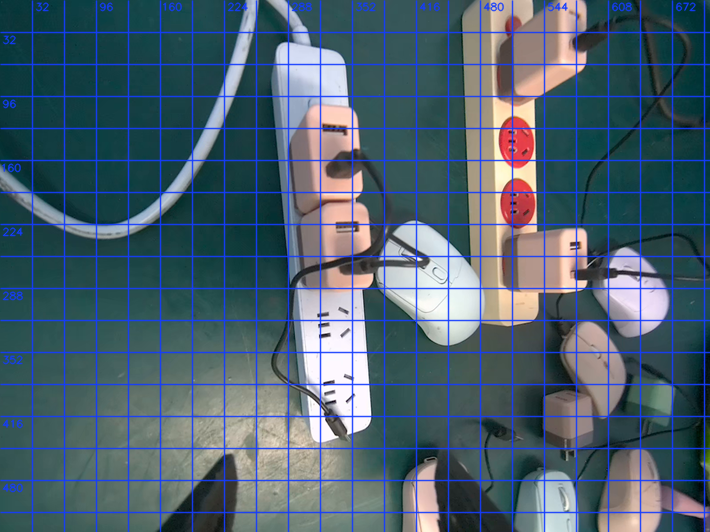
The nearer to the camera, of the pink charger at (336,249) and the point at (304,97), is the pink charger at (336,249).
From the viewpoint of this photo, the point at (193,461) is 6.9 in away.
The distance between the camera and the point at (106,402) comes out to 6.2 in.
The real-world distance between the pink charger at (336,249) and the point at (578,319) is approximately 12.4 in.
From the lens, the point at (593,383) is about 12.0 in away.
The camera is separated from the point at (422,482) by 8.8 in.
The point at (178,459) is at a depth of 6.7 in.
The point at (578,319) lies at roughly 13.0 in from the camera.
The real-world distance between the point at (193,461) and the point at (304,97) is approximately 8.7 in.
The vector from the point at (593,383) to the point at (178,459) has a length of 14.6 in.
